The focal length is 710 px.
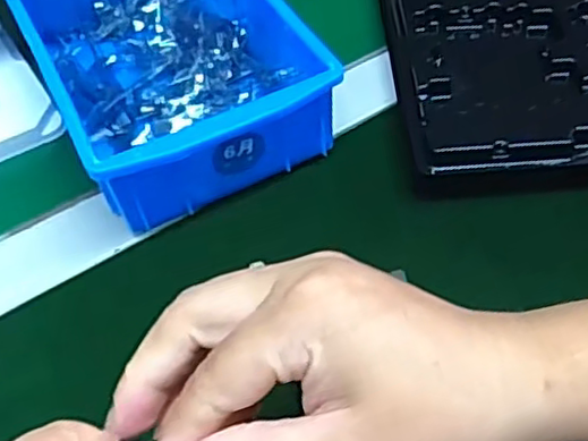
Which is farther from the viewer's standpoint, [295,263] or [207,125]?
[207,125]

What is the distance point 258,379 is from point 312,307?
0.025 metres

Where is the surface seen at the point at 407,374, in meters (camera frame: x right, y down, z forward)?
(0.031, 0.042, 0.193)

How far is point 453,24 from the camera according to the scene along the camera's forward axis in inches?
17.55

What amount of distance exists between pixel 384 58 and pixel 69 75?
19.5 centimetres

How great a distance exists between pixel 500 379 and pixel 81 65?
1.168 feet

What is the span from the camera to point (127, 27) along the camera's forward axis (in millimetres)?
478

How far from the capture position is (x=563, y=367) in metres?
0.207

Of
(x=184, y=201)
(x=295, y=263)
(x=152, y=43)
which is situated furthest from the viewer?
(x=152, y=43)

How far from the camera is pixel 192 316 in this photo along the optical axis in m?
0.228

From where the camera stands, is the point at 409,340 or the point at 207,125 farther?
the point at 207,125

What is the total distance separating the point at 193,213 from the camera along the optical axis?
1.298 ft

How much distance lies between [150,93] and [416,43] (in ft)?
0.543

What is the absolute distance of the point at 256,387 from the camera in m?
0.205

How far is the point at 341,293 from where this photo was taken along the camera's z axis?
0.202 metres

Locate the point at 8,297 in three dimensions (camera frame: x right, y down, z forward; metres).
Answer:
(-0.137, 0.037, 0.381)

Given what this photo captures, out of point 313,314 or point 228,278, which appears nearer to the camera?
point 313,314

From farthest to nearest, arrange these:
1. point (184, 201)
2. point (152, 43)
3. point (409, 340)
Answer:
1. point (152, 43)
2. point (184, 201)
3. point (409, 340)

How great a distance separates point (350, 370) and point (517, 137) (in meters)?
0.218

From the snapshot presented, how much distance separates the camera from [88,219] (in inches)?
15.93

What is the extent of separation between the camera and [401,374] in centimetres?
19.3

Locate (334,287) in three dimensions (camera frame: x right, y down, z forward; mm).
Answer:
(12, 19, 203)

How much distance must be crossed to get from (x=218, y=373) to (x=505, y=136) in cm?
22.5
